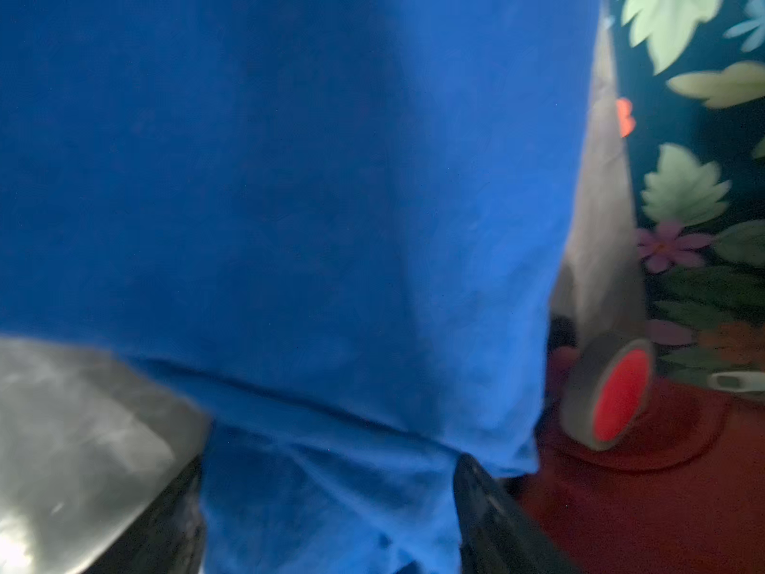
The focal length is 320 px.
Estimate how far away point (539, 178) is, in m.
0.118
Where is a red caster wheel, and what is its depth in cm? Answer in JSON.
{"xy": [615, 392], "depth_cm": 15.1}
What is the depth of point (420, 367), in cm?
10.5
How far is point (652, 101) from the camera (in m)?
0.240
